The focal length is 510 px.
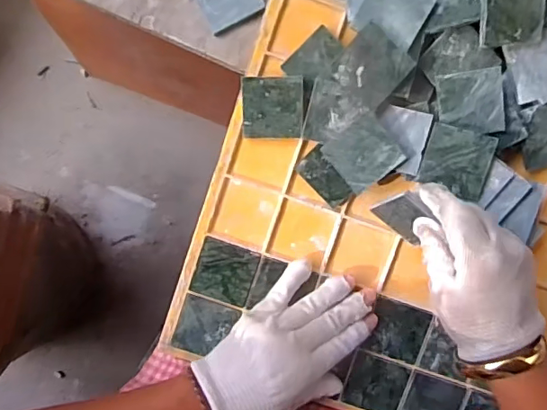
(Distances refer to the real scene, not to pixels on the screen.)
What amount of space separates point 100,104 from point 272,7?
22.88 inches

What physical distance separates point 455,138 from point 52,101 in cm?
75.2

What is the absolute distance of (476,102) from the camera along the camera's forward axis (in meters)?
0.387

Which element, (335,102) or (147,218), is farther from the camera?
(147,218)

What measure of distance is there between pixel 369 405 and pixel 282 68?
294 mm

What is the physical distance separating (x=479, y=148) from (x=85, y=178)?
71.7 cm

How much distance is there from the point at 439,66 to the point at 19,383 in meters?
0.789

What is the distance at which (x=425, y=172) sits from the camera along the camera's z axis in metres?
0.395

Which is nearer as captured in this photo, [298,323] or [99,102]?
[298,323]

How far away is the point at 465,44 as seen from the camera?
39.2 centimetres

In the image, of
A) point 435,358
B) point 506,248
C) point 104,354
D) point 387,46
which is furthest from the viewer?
point 104,354

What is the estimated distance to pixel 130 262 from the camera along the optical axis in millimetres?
919

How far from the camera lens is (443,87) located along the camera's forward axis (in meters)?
0.389

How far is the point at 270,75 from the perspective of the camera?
42.2 cm

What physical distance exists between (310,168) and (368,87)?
0.255ft

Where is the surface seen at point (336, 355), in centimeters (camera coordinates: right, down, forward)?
(5.0, 12.0, 39.6)

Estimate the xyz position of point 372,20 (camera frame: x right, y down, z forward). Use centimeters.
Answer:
(7.4, -13.7, 38.4)

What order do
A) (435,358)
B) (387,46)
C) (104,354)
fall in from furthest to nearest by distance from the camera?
(104,354), (435,358), (387,46)

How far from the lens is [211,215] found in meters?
0.436

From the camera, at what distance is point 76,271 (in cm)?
83.5

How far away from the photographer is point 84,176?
0.910 m

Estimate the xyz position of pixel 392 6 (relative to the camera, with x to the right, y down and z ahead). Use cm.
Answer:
(9.0, -14.8, 38.7)

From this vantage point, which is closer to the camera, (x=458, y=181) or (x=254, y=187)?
(x=458, y=181)
